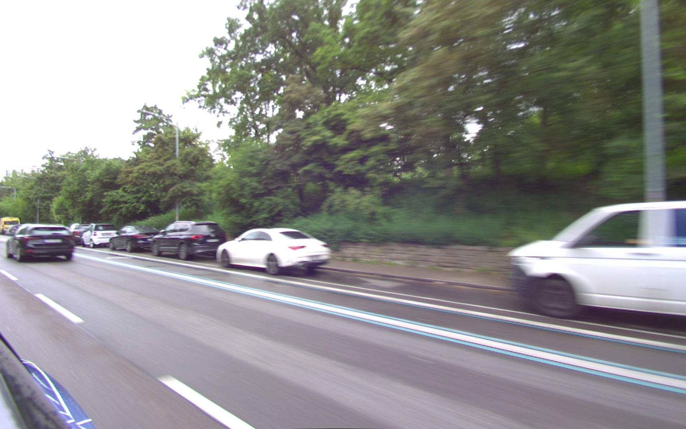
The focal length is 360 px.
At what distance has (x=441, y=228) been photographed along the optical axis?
39.0ft

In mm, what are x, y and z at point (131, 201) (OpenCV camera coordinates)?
(-17011, -940, 29445)

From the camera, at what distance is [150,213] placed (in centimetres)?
3048

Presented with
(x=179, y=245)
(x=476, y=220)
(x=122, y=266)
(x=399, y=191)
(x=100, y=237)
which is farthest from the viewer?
(x=100, y=237)

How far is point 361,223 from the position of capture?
1482 cm

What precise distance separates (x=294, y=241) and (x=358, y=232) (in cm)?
392

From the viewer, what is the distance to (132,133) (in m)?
34.7

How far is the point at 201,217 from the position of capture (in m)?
23.7

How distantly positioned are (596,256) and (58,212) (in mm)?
51699

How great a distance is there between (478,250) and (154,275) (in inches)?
389

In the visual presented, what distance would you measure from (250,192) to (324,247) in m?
7.55

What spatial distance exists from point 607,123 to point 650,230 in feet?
20.5

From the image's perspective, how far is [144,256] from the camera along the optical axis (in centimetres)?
1765

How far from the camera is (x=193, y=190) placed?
2270 cm

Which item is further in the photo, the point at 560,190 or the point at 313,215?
the point at 313,215

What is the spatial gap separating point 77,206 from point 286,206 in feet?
105

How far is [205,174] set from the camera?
24.0 m

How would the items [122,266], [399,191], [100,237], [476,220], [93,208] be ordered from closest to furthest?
1. [476,220]
2. [122,266]
3. [399,191]
4. [100,237]
5. [93,208]

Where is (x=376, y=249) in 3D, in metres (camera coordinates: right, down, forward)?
(1.48, 1.35, 13.57)

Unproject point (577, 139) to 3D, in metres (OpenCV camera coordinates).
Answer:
(8.10, -2.41, 12.04)

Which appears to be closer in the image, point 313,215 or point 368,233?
point 368,233

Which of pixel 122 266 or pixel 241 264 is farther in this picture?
pixel 122 266

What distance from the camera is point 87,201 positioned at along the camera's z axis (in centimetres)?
3191
